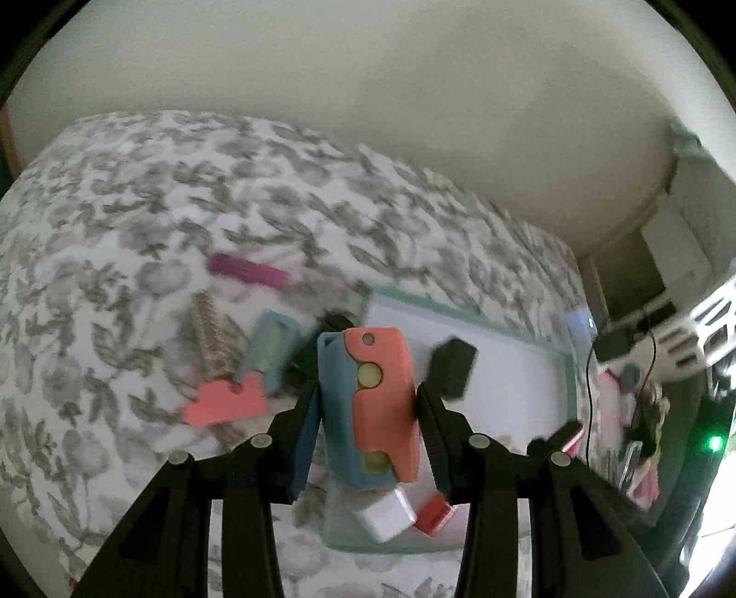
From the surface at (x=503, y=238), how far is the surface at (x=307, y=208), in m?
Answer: The straight-line distance between the surface at (x=503, y=238) and the surface at (x=307, y=208) is 0.302m.
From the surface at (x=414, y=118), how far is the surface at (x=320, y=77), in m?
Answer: The straight-line distance between the surface at (x=414, y=118) and the surface at (x=320, y=77) is 0.171m.
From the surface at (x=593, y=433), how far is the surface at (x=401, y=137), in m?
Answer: The straight-line distance between the surface at (x=593, y=433) and the surface at (x=401, y=137) is 0.579m.
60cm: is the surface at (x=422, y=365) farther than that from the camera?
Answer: no
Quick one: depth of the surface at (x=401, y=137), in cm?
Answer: From the viewpoint of this photo, the surface at (x=401, y=137) is 41.2cm away.
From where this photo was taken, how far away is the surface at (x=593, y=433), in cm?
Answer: In camera coordinates, the surface at (x=593, y=433) has a depth of 30.7cm.
